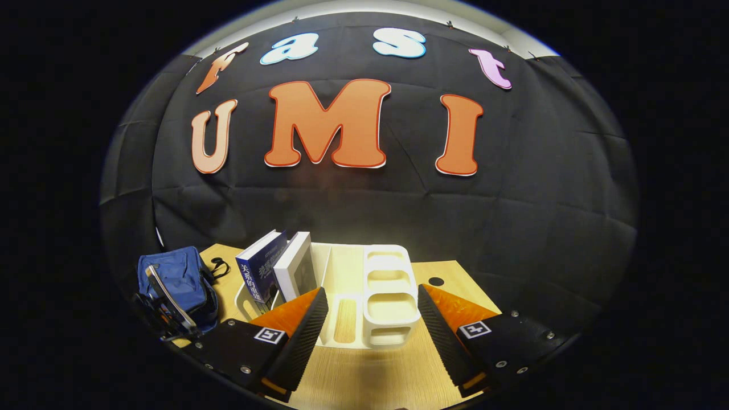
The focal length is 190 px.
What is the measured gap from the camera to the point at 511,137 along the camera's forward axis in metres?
0.458

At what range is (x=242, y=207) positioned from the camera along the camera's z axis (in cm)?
54.3

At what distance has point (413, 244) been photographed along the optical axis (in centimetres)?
60.4

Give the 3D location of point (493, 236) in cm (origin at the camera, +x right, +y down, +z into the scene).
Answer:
(51.8, 11.8, 59.9)

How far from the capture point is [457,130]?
1.493 ft

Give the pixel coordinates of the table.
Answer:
[353,376]

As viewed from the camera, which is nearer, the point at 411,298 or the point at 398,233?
the point at 411,298

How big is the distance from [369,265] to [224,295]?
0.461 metres

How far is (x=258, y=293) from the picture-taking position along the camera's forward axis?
247 mm

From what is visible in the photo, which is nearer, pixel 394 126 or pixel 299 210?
pixel 394 126

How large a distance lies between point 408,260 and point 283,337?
13.45 inches

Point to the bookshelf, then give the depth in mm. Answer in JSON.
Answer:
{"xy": [387, 296], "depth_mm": 302}

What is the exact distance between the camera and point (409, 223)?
567 millimetres

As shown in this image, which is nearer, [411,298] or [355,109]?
[411,298]

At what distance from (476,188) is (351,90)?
526 millimetres

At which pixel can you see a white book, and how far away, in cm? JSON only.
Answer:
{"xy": [293, 267], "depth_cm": 26.5}

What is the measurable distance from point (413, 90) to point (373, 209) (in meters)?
0.438

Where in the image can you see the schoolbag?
[176,273]

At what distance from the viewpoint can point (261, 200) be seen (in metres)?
0.531

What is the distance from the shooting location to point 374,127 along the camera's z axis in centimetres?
44.5

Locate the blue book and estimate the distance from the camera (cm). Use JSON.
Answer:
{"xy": [259, 267], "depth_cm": 26.1}

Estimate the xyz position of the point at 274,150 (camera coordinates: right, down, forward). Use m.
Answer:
(-0.266, -0.199, 0.456)
